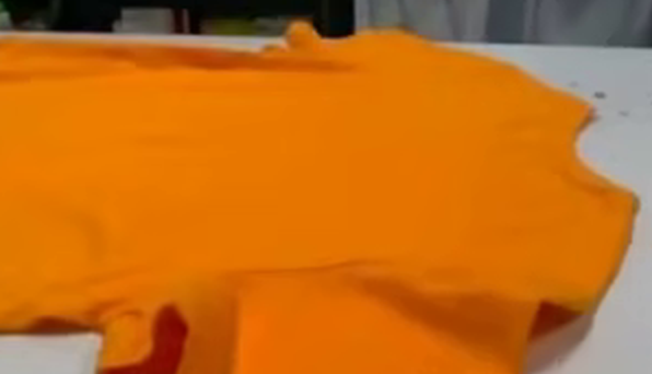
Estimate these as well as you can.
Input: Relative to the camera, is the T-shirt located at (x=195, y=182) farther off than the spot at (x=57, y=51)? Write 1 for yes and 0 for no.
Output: 0
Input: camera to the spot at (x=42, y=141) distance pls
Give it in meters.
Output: 0.469
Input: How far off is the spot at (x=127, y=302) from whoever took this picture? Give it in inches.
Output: 11.5
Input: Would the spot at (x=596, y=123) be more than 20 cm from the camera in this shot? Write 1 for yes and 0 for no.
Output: 1
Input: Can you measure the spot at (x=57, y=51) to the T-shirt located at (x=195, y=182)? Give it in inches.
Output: 12.4
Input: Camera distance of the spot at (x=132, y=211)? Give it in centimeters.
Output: 37.6
